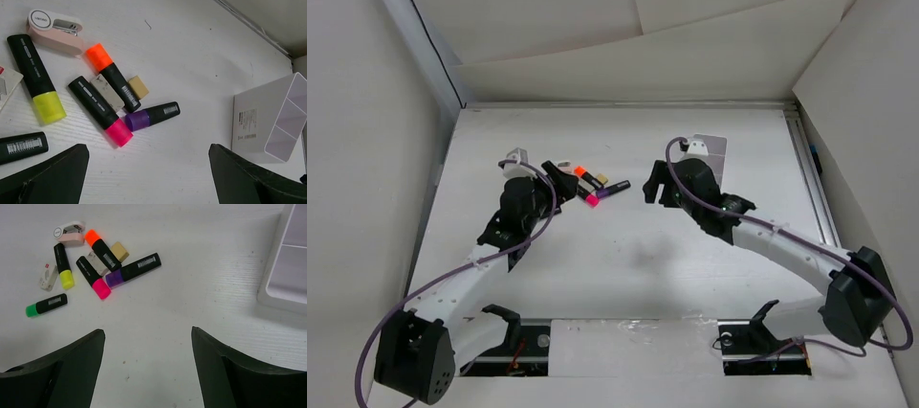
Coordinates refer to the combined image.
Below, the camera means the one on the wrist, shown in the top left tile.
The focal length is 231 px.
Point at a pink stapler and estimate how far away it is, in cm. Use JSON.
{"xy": [55, 31], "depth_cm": 26.8}
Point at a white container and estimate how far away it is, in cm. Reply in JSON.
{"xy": [250, 123], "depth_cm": 45.6}
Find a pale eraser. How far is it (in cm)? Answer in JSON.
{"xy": [107, 92], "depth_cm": 30.9}
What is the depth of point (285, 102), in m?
0.430
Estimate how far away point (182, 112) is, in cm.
40.6
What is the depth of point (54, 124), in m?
0.271
